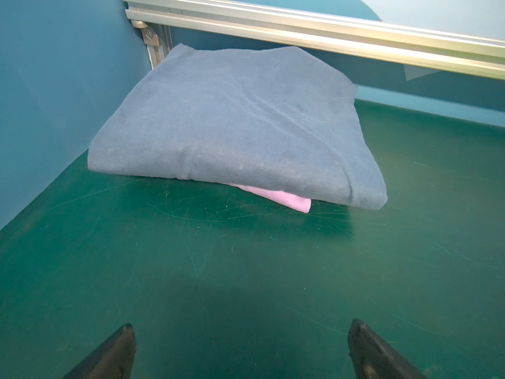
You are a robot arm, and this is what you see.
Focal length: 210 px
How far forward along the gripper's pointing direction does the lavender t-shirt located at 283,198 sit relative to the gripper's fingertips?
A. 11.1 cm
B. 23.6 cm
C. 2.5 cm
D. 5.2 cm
A
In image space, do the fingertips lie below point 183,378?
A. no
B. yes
A
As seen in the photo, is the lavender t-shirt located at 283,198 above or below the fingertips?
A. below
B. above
B
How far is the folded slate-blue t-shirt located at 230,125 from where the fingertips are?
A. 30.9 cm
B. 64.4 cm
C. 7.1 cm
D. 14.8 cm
D
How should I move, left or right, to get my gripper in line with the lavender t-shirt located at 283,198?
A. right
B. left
A
